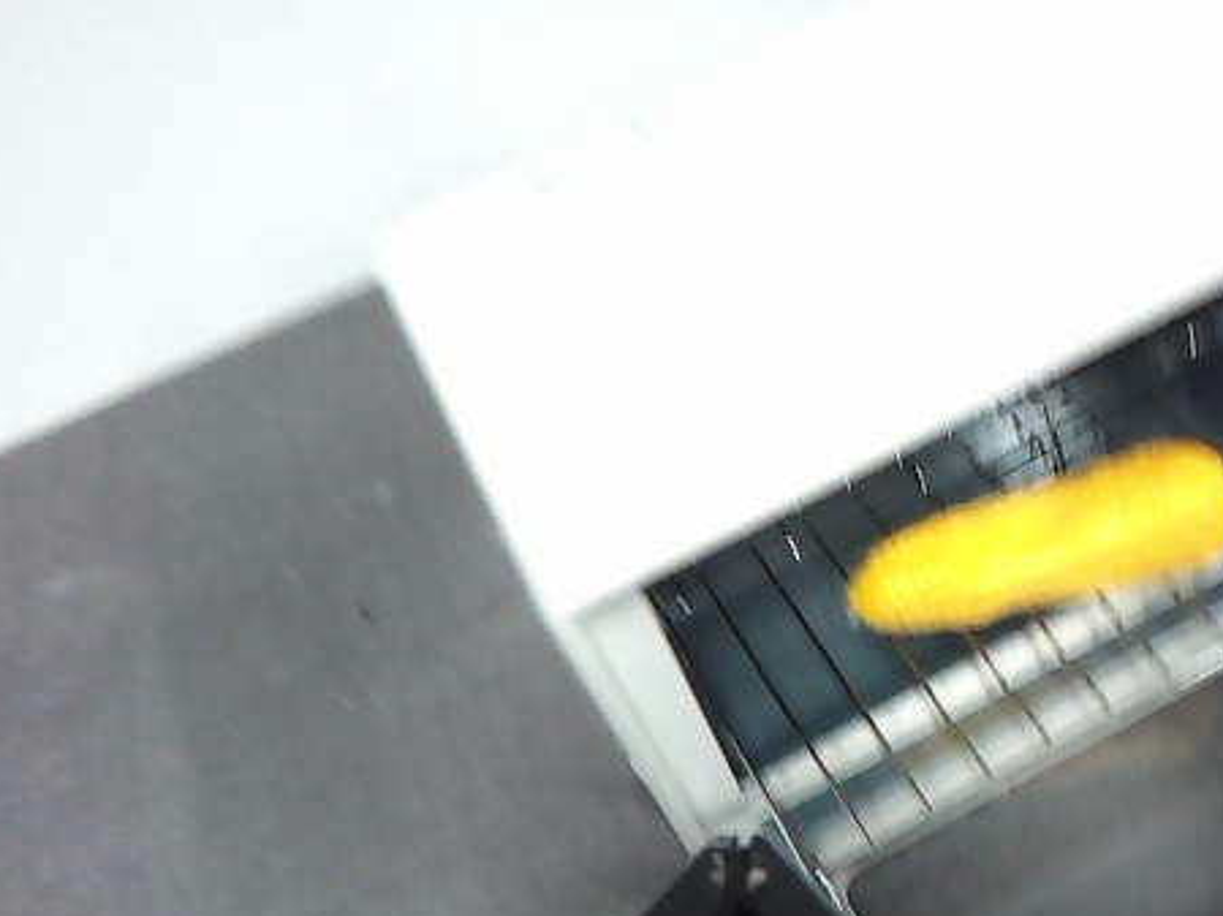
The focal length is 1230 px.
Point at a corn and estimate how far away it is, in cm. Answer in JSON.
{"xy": [1148, 512], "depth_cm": 42.2}
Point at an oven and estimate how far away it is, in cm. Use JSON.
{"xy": [979, 240], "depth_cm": 35.8}
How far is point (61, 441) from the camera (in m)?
0.761
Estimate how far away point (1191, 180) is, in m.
0.351
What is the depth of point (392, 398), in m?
0.708
